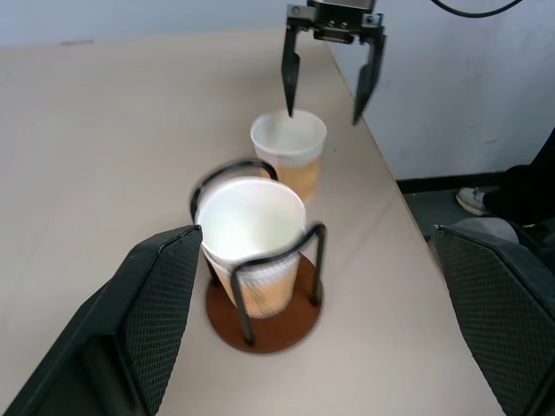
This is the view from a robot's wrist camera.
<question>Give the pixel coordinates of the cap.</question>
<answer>Cap not visible.</answer>
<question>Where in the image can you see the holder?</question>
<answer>(262, 320)</answer>
